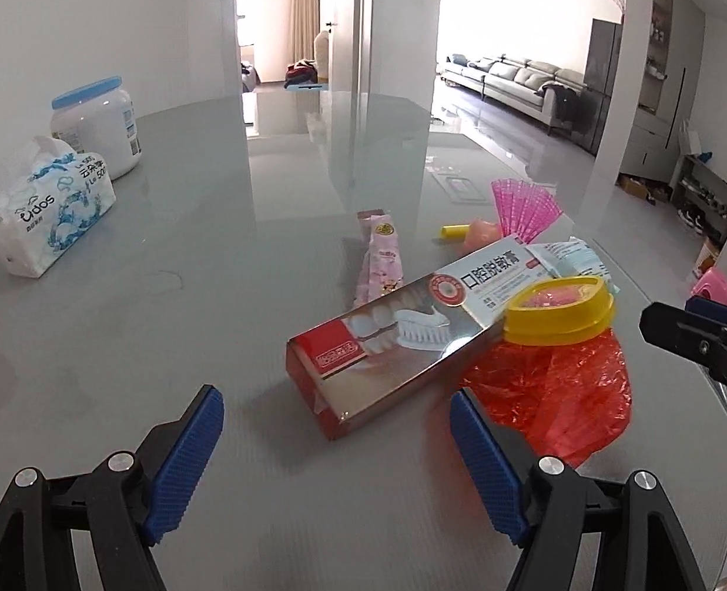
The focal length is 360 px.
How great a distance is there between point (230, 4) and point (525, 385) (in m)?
2.26

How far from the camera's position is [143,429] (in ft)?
0.58

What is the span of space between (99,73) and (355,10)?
1612 millimetres

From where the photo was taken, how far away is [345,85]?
2358 mm

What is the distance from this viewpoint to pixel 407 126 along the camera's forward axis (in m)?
0.66

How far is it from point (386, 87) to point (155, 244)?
2.12 m

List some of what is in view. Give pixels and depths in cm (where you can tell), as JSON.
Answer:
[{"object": "glass table", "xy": [161, 315]}, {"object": "yellow lid", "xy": [558, 312], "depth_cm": 17.4}, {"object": "blue lid", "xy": [87, 92], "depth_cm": 34.3}, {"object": "crumpled red plastic bag", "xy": [566, 391], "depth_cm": 15.0}, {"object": "long toothpaste box", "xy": [396, 339], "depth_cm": 19.6}, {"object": "tissue pack", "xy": [55, 206], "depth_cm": 26.8}]

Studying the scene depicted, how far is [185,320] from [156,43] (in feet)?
6.14

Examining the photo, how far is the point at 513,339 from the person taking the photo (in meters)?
0.20

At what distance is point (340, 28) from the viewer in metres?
2.15

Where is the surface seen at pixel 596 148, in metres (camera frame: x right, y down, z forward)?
(2.765, -1.704, 3.336)

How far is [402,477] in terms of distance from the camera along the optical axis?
0.18 m

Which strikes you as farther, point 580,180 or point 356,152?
point 580,180

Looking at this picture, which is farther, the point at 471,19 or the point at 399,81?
the point at 471,19

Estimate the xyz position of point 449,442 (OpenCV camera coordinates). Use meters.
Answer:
(0.051, 0.084, 0.192)

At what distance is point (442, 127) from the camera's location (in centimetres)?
67.3

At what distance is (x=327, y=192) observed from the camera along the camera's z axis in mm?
409

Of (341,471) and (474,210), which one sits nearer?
(341,471)
